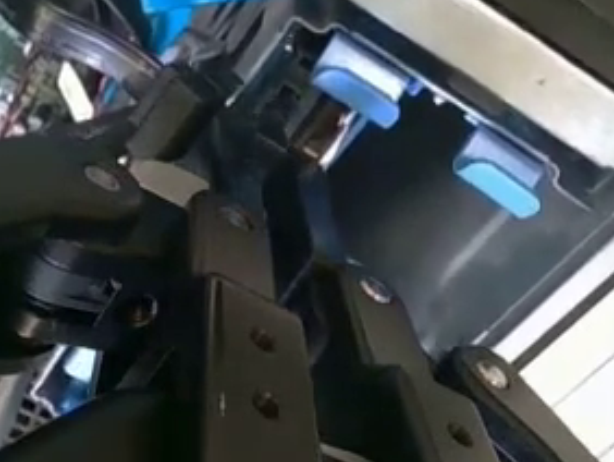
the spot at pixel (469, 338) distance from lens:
18.4 cm.
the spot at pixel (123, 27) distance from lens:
19.9 cm.
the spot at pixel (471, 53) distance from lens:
13.5 cm.
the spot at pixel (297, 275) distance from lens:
13.2 cm.
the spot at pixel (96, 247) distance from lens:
10.3 cm.
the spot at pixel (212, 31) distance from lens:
17.4 cm.
